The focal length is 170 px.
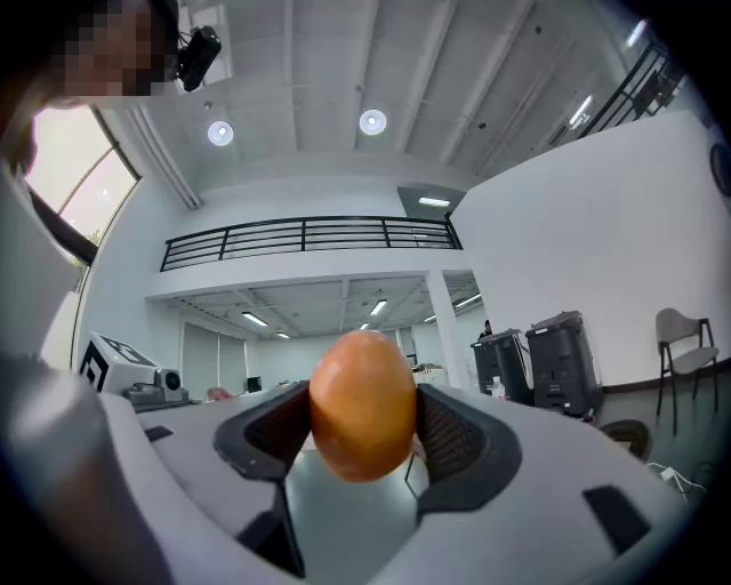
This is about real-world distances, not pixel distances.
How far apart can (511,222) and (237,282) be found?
401.9cm

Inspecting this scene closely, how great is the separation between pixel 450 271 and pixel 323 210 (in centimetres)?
257.2

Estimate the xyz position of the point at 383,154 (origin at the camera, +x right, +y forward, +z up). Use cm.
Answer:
(45.2, 371.6, 374.5)

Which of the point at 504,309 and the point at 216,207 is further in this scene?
the point at 216,207

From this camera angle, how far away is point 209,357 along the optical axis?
3514mm

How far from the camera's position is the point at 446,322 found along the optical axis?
96.19 inches

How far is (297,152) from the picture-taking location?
129.31 inches

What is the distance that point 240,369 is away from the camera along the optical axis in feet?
15.633

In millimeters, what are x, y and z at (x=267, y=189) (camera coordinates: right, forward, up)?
(-2014, 2927, 2261)

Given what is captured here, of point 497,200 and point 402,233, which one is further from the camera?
point 402,233

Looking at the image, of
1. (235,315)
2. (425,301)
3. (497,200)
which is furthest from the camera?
(425,301)

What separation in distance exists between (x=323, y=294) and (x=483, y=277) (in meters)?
2.969

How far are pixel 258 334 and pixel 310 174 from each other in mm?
5433

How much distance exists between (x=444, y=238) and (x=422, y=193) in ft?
5.873

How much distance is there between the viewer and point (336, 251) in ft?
8.072

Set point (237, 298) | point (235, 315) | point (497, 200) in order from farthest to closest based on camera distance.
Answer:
1. point (235, 315)
2. point (237, 298)
3. point (497, 200)

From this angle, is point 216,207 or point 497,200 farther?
point 216,207

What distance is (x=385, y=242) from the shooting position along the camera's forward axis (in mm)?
2909

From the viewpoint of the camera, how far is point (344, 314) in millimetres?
4650

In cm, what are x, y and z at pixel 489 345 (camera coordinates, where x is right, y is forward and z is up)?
(149.2, 179.0, -56.5)

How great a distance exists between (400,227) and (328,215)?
1370mm

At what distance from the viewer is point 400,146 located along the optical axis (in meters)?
3.589

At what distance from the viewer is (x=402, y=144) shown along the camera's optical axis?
350.2cm
